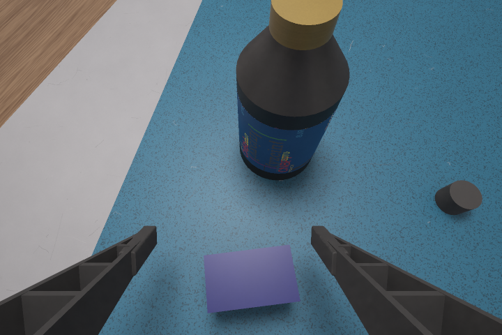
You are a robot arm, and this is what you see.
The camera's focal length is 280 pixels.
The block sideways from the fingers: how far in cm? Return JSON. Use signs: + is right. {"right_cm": 1.0}
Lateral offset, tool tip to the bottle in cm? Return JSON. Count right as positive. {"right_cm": 2.7}
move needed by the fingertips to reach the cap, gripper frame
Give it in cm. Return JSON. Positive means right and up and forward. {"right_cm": 16.1, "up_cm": 1.2, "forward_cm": 4.1}
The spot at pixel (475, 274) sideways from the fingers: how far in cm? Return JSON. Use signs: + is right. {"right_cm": 17.0}
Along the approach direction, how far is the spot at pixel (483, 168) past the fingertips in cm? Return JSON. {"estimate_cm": 7.0}
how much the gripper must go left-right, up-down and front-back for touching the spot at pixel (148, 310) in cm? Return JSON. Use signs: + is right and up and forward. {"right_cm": -6.0, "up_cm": -6.5, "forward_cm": 2.6}
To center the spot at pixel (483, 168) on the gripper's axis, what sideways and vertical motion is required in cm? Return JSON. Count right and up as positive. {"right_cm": 20.3, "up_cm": 2.9}
